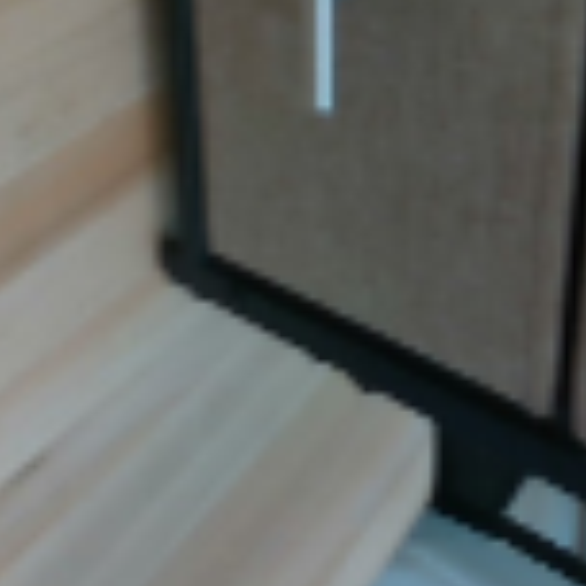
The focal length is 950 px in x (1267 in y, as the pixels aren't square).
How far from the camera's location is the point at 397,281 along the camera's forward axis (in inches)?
16.70

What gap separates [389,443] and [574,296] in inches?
16.53

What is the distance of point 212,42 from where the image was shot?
45.6cm

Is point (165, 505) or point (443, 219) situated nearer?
point (443, 219)

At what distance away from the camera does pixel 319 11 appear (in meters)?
0.398

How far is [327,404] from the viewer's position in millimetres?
693

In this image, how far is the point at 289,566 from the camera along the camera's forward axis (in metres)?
0.688

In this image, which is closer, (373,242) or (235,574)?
(373,242)

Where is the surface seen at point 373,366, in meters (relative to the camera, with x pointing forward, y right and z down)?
(0.440, 0.038, 0.025)

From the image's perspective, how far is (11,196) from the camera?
0.439 meters

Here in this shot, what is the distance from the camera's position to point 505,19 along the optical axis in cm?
35.9

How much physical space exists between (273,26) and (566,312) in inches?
6.28

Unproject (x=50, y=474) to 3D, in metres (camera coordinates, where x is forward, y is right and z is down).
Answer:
(0.488, -0.124, 0.070)

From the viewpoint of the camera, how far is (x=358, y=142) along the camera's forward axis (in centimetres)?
41.7

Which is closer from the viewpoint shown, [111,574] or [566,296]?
[566,296]

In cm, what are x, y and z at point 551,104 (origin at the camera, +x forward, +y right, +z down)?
(35.6, 9.6, -5.2)

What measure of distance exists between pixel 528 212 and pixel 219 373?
26.0 cm

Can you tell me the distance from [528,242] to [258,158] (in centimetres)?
13.9

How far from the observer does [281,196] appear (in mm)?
454

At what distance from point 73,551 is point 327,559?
26.8cm

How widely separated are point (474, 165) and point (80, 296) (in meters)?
0.210
